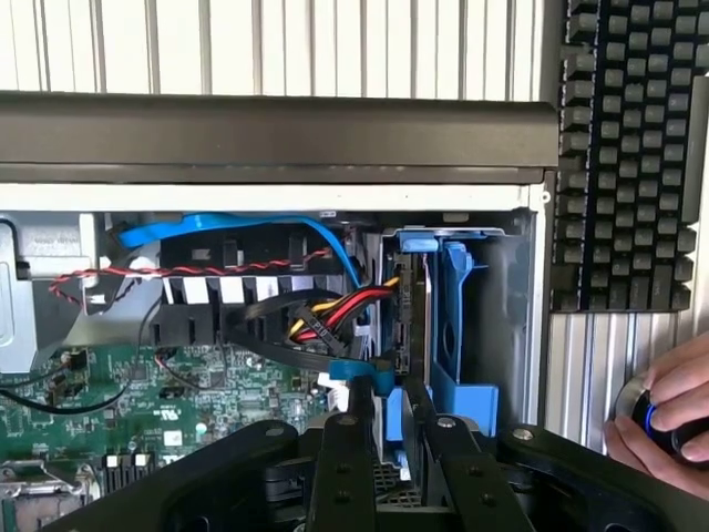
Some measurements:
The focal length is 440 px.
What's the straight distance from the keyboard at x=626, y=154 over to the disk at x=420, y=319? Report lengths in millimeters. 251 mm
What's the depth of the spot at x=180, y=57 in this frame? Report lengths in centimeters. 33.4 cm
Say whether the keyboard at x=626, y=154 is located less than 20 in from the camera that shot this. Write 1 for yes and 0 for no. 1
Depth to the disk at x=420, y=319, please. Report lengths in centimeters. 21.1 cm
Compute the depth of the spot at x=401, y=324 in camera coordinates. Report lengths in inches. 8.2 in
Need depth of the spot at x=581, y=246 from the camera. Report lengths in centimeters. 34.2 cm
